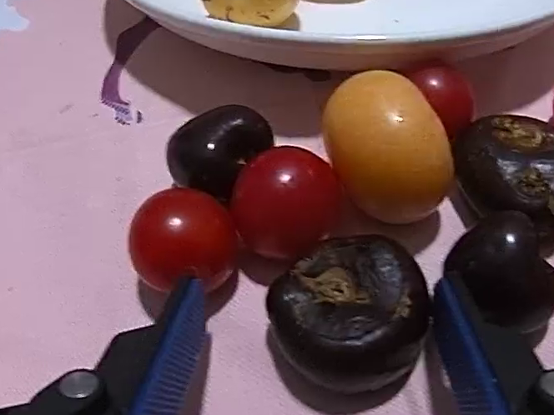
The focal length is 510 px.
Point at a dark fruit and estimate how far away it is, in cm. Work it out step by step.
Position in the image: (348, 313)
Edge pixels: (282, 350), (424, 279)
Span in pixels = sqrt((424 - 282)^2 + (350 - 279)^2) = 159 px
Physical span: about 3.7 cm
Distance = focal length * physical span / span in pixels = 510 * 3.7 / 159 = 11.9 cm
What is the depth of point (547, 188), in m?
0.134
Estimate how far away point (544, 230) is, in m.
0.133
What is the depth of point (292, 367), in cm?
12.6
